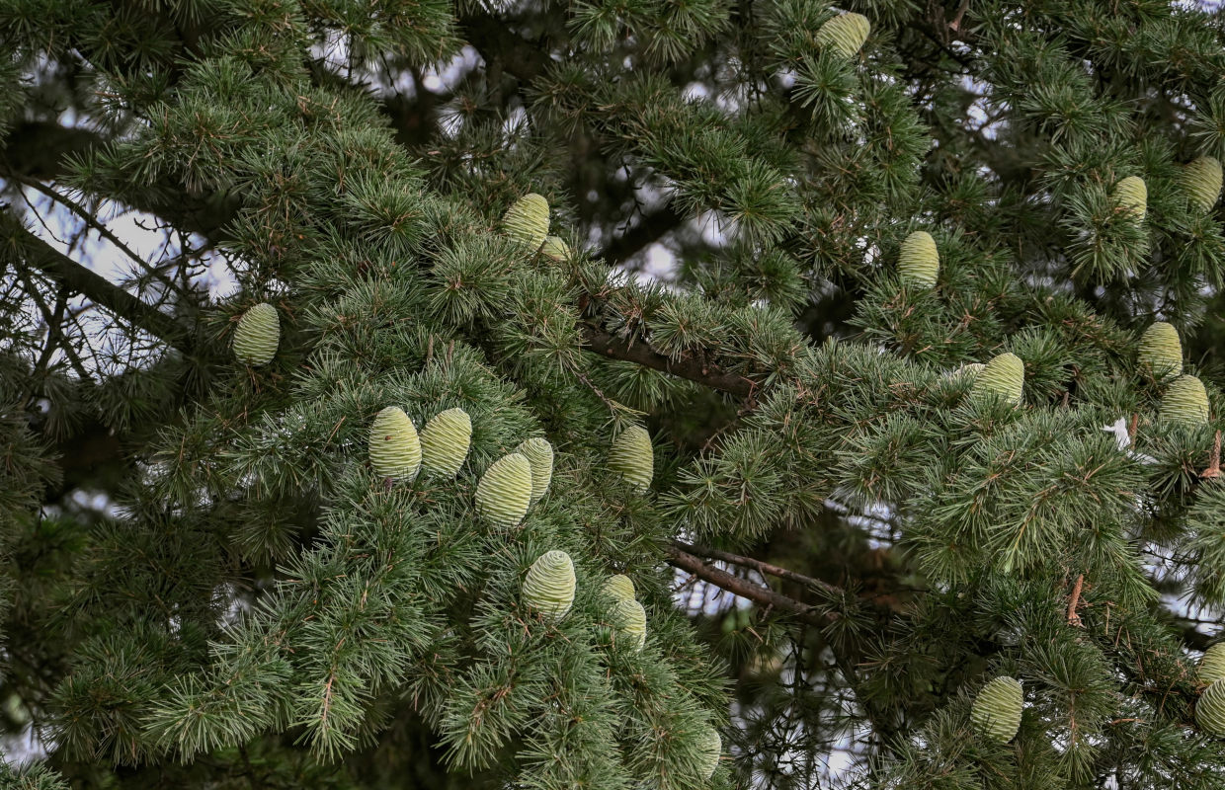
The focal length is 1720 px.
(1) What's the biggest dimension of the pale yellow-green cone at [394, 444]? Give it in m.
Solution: ~0.08 m
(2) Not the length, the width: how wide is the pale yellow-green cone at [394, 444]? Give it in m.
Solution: ~0.05 m
